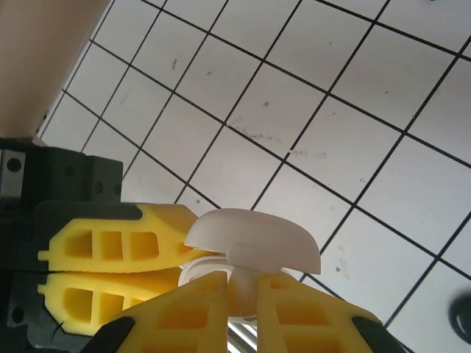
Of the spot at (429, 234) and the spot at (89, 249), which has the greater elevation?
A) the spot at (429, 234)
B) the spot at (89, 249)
B)
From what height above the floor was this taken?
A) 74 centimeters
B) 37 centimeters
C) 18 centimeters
B)
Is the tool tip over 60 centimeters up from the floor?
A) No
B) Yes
A)
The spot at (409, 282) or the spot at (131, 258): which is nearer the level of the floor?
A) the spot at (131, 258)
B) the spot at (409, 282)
B)
